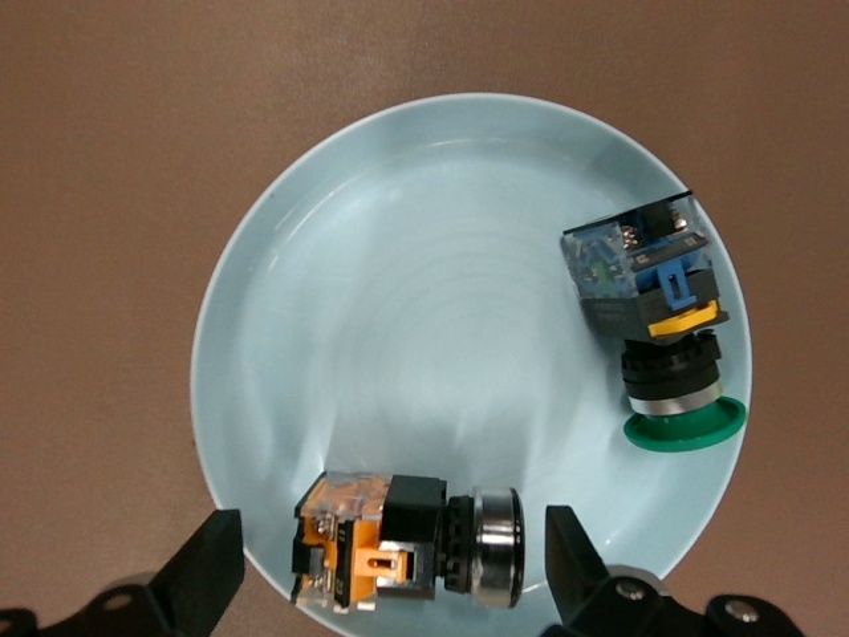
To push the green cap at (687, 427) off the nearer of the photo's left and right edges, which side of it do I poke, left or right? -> Left
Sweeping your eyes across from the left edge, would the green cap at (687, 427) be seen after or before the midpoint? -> After
